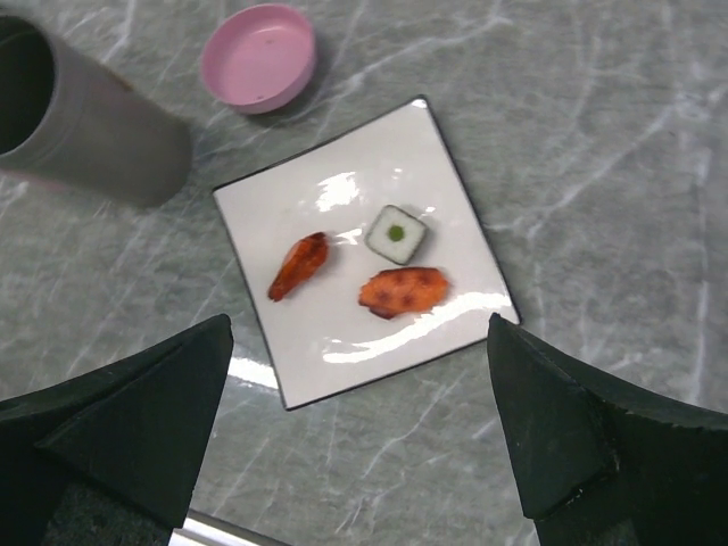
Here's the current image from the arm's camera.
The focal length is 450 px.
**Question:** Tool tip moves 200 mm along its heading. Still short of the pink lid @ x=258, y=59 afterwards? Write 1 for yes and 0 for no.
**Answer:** 1

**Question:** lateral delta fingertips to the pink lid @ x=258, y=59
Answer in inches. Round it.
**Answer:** Left 4 in

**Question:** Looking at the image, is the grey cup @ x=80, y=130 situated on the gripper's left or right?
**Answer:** Left

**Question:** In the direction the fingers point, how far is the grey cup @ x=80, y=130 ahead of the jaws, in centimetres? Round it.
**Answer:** ~20 cm

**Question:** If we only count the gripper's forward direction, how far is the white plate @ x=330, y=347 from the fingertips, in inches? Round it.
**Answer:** ~5 in

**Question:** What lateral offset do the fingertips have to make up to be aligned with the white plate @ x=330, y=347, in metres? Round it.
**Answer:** Left 0.03 m

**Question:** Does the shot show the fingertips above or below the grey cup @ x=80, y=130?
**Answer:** Below

